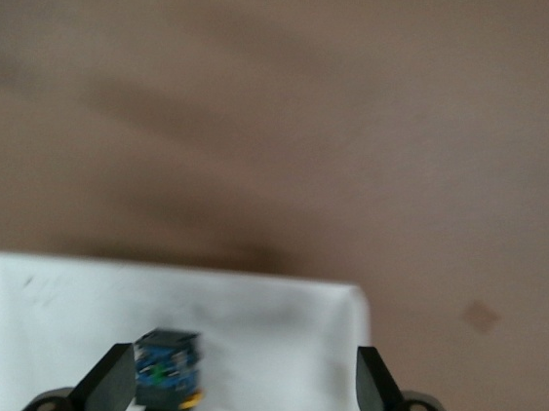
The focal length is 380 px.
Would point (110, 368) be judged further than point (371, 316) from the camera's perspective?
No

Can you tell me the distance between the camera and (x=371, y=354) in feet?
0.442

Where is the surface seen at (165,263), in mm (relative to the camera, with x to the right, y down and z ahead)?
(-116, 62, 398)

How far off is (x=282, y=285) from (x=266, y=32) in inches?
9.82

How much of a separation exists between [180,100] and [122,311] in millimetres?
216

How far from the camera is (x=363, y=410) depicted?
0.133m

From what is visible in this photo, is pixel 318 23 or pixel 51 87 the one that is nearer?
pixel 318 23

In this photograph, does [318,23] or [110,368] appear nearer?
[110,368]

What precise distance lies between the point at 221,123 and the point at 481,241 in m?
0.274

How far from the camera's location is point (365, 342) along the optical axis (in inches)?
14.66

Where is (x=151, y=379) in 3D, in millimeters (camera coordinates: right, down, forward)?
(-77, 109, 232)

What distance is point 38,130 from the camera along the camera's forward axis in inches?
15.90

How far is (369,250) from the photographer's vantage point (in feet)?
1.209

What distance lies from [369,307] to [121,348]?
0.282 meters

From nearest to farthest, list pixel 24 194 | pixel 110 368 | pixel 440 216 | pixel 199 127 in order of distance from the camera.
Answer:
1. pixel 110 368
2. pixel 440 216
3. pixel 199 127
4. pixel 24 194

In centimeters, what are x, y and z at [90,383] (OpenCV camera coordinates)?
(-5.8, 5.6, 11.7)

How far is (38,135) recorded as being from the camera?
40.4cm

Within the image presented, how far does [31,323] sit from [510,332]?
1.357ft

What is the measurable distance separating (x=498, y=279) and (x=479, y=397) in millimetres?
122

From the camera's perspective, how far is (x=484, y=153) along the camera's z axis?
1.140 feet

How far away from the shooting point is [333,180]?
1.205 feet

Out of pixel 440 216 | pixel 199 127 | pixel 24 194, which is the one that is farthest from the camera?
pixel 24 194

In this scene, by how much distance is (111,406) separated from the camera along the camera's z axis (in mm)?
126
